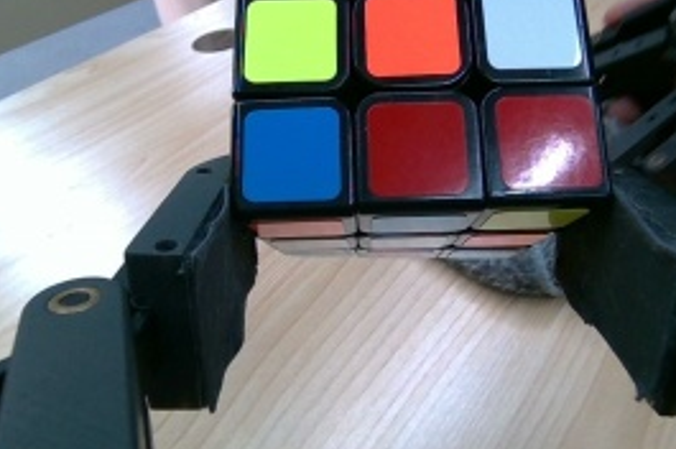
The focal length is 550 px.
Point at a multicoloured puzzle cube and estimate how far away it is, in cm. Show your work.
Location: (417, 139)
Edges: (235, 73), (590, 73)
Apparent size = 590 - 235 = 355 px
True size ≈ 5.7 cm
Distance from the camera = focal length · true size / apparent size = 550 · 5.7 / 355 = 8.8 cm
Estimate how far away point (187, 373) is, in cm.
7.6
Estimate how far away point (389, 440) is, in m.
0.187
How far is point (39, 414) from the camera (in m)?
0.052
